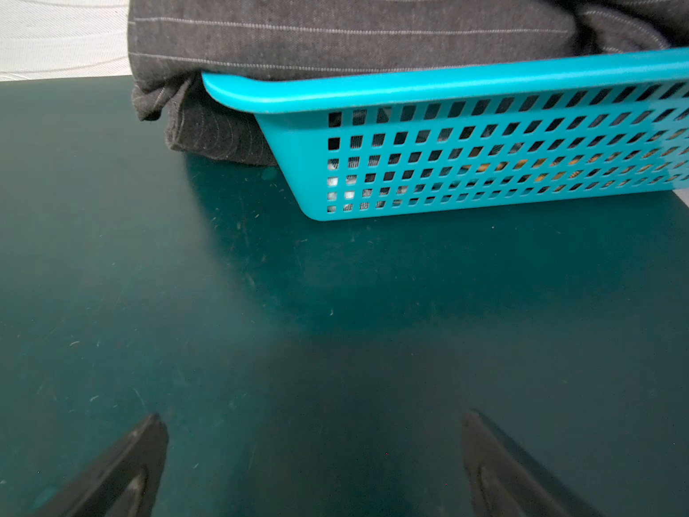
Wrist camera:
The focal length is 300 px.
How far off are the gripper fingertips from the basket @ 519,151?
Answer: 17.6 centimetres.
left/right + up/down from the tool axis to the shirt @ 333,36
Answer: 1.5 centimetres right; 11.0 centimetres up.
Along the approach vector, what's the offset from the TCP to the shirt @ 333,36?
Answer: 9.0 centimetres.
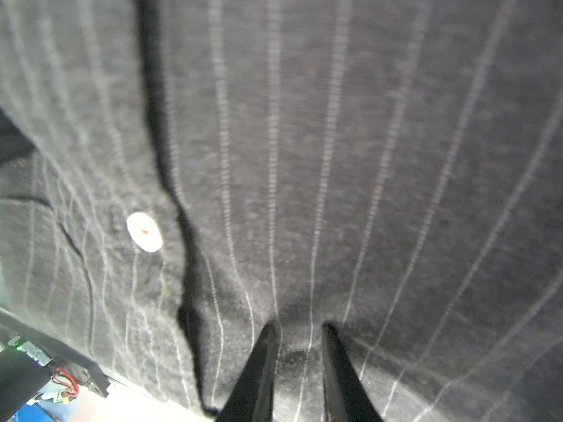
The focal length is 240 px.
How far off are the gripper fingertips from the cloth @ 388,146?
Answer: 7.8 centimetres.
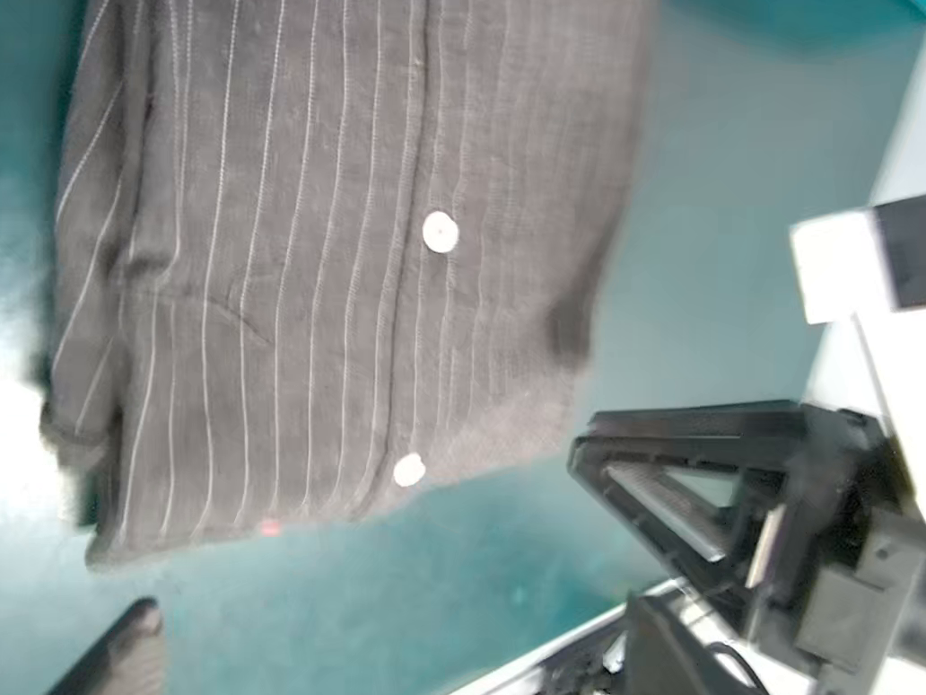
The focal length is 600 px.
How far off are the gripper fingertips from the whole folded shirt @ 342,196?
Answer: 13.1 centimetres.
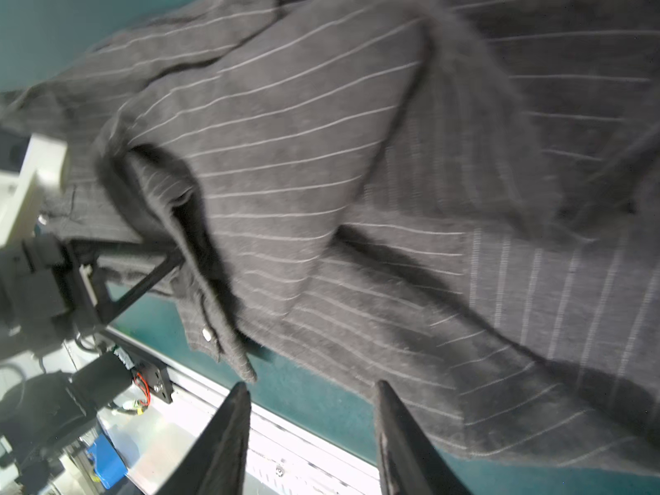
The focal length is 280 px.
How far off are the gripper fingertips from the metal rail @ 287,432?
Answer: 22.7 centimetres.
